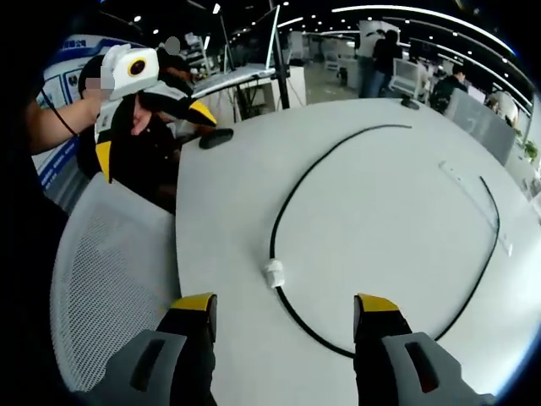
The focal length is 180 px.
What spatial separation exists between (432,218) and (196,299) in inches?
13.11

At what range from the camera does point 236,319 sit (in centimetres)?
17.3

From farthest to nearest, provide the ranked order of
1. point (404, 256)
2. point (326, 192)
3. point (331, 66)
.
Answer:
point (331, 66), point (326, 192), point (404, 256)

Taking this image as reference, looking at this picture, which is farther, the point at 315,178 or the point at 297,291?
the point at 315,178

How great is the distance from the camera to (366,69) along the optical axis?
2.130 m

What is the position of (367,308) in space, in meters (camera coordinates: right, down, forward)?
(0.047, 0.052, 0.075)

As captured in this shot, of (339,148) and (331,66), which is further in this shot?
(331,66)

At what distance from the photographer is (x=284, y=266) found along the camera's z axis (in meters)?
0.210

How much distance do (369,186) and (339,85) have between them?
4.382 meters

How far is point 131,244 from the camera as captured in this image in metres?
0.212

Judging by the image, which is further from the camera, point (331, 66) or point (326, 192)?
point (331, 66)

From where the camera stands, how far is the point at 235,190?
310 mm

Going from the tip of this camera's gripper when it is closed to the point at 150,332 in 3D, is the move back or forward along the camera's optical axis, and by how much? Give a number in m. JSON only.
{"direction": "back", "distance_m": 0.076}

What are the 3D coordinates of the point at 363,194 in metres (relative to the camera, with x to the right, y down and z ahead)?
(0.137, -0.025, 0.268)

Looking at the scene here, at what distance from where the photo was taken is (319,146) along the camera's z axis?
1.210 feet

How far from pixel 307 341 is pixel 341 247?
0.123 metres

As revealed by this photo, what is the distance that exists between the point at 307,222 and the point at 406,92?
9.279ft

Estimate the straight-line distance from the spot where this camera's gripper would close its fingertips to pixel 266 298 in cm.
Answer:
7.6

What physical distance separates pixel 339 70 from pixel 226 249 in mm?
4643

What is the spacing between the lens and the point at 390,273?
0.593ft

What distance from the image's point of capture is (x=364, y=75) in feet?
7.555

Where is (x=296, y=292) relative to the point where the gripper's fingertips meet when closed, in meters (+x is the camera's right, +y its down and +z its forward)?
(0.016, 0.033, 0.062)

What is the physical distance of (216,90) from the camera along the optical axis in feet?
1.373

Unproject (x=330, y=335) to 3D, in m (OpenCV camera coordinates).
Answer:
(0.054, 0.134, 0.150)

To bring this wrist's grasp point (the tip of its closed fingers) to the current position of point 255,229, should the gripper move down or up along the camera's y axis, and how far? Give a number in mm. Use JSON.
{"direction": "up", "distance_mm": 33}

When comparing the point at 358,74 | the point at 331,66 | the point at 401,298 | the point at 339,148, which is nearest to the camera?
the point at 401,298

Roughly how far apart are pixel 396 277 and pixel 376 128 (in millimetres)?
415
